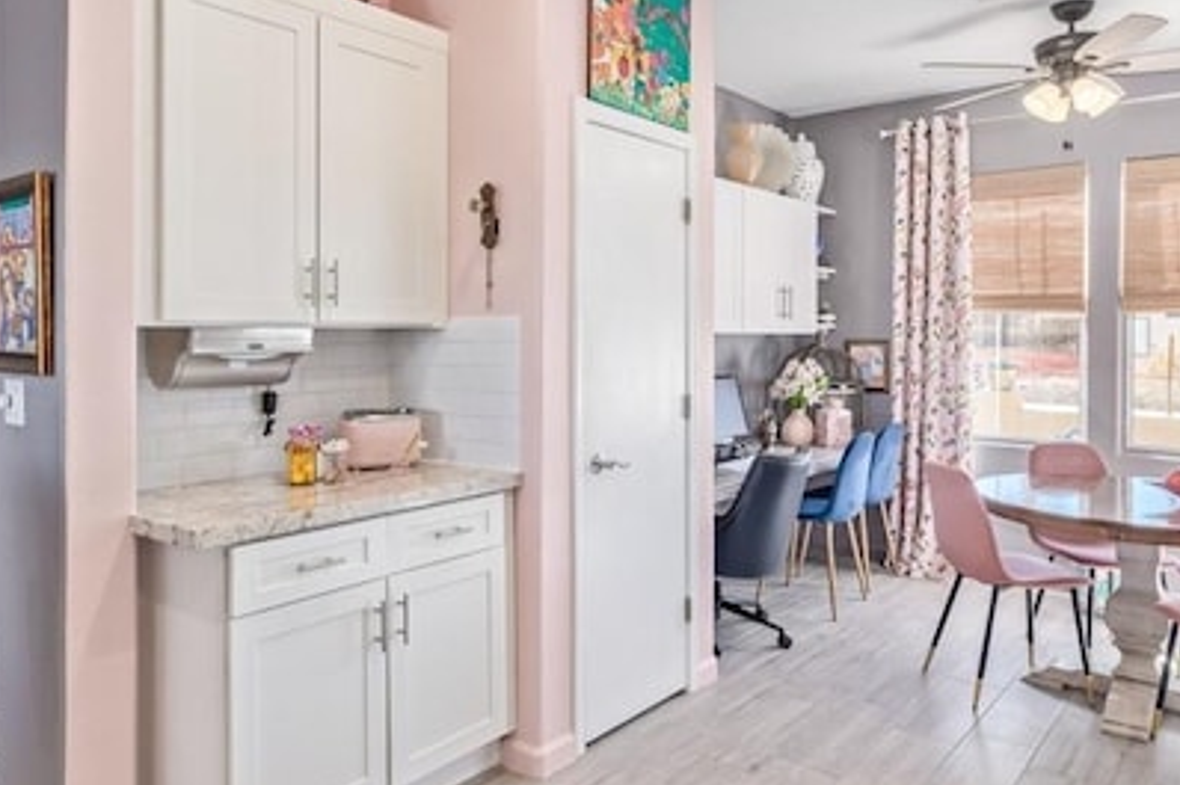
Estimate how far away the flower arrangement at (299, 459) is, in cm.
263.5
